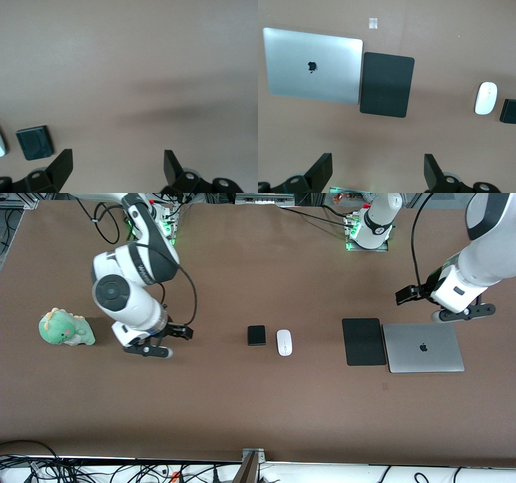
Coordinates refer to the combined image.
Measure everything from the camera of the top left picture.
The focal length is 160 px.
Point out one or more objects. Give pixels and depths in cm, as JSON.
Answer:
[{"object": "phone", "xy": [35, 142], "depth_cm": 39.5}]

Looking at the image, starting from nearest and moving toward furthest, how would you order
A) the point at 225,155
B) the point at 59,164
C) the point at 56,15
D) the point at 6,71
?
the point at 59,164
the point at 56,15
the point at 6,71
the point at 225,155

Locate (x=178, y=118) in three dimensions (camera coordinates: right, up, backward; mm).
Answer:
(124, -53, -395)

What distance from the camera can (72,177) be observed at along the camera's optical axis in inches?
17.05

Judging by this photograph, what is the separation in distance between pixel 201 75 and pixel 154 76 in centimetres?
11.2

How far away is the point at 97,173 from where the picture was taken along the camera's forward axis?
1.412 feet

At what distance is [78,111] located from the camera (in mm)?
392

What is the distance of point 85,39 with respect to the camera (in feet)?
1.163

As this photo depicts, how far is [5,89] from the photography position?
1.248 ft

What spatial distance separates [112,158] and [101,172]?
0.176 feet

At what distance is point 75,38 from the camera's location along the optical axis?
354mm

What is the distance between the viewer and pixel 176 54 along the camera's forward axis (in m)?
0.361

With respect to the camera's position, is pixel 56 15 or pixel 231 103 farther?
pixel 231 103

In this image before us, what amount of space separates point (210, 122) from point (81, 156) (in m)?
0.351

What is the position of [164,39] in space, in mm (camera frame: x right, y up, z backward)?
(79, 131, -354)

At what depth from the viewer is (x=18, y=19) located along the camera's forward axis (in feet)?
1.134

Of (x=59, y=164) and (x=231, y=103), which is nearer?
(x=59, y=164)

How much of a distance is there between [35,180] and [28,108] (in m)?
0.350
